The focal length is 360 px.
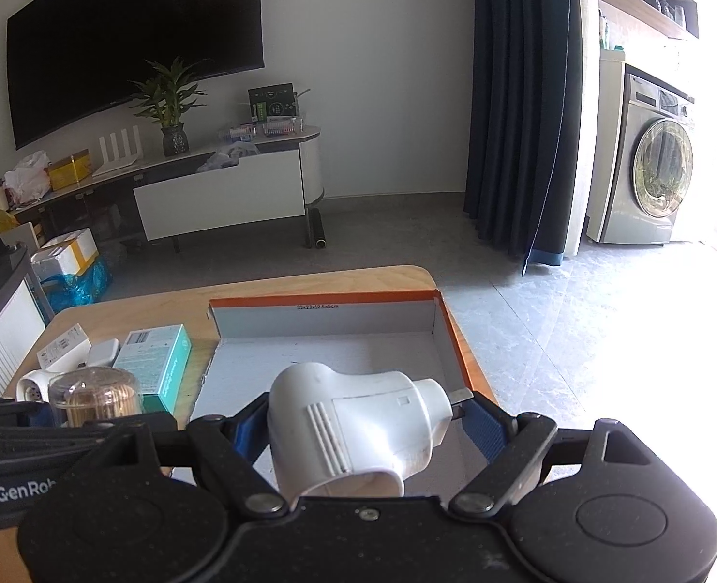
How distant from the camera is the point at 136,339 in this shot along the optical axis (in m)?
0.32

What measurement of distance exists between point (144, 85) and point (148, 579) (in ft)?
4.82

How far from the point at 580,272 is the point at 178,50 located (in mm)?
1777

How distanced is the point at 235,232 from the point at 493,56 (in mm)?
1282

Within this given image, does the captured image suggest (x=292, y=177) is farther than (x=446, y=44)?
No

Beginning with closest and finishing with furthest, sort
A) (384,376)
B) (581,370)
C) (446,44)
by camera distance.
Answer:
(384,376), (581,370), (446,44)

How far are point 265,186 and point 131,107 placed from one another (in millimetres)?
826

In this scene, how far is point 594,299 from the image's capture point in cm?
102.1

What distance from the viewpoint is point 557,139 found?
0.87 m

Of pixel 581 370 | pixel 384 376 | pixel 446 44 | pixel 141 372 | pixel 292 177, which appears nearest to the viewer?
pixel 384 376

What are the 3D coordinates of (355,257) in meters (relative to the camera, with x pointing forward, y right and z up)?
(1.289, -0.010, 0.122)

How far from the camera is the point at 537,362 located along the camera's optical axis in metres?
0.81

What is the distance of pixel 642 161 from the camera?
1.10m

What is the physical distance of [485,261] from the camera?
1234 millimetres

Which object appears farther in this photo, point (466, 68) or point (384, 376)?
point (466, 68)

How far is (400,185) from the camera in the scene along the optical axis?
1622 millimetres

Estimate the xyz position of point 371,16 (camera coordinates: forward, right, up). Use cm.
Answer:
(117.0, 4.2, 113.4)

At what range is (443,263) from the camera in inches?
48.53

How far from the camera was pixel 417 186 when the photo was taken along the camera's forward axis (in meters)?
1.63

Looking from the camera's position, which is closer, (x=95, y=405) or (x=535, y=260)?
(x=95, y=405)

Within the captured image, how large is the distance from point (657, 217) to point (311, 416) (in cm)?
190.2

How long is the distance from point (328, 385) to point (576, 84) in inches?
45.77

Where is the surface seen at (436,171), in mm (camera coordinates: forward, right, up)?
(1590, 356, 561)
